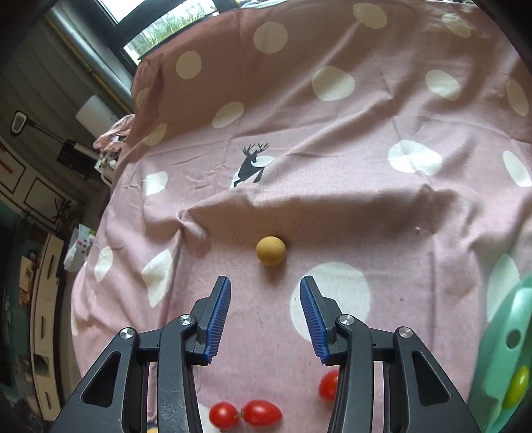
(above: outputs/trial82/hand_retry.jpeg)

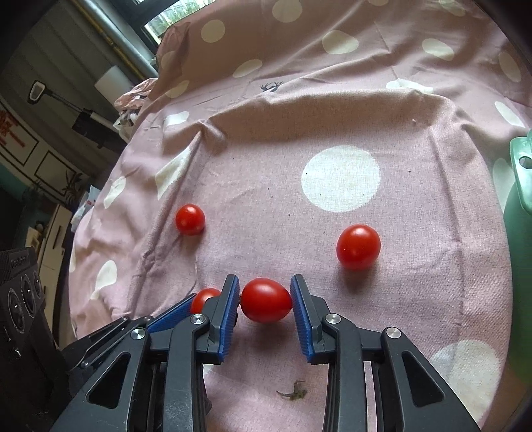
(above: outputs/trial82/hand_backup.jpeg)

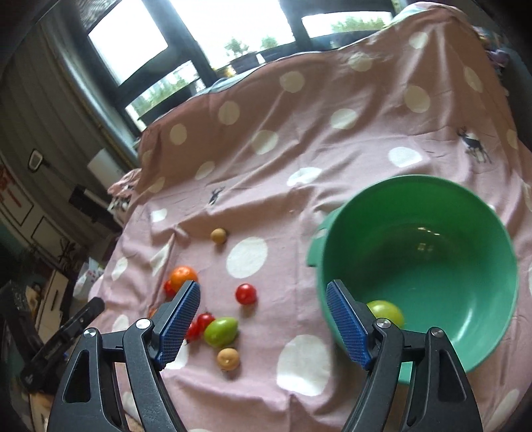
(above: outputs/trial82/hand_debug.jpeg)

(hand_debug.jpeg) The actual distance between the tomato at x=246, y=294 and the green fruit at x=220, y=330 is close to 0.06 m.
